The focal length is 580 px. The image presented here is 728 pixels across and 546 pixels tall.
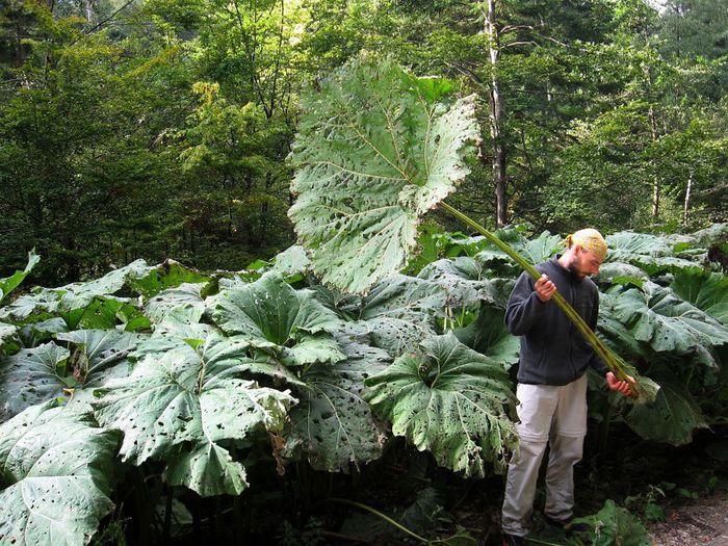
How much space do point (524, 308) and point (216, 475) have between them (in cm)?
151

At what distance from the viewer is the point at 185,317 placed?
2.70m

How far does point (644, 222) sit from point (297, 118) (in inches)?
593

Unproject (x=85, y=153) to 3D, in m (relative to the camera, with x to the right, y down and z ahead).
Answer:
(-4.50, -1.93, 9.34)

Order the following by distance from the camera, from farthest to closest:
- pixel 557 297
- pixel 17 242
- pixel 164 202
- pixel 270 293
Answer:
pixel 164 202
pixel 17 242
pixel 270 293
pixel 557 297

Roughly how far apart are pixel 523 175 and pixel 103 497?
16326 millimetres

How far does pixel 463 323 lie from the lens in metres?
3.64

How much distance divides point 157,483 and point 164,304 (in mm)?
998

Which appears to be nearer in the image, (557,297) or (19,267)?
(557,297)

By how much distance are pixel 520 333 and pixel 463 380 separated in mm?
373

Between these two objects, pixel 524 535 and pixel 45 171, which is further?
pixel 45 171

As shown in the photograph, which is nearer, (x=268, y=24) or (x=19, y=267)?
(x=19, y=267)

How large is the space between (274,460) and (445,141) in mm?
1692

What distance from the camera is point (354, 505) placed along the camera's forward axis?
2932 millimetres

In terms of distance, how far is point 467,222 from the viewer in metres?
2.04

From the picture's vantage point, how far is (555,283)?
285 cm

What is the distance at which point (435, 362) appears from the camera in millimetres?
2619

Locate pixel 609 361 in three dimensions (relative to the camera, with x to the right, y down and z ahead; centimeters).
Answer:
(106, 38, 249)

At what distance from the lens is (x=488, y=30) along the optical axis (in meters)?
14.6

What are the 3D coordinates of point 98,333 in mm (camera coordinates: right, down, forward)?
(-1233, 280, 2680)

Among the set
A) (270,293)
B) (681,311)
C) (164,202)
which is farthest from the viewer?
(164,202)

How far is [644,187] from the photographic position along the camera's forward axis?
15.4m

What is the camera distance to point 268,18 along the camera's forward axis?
11922 mm
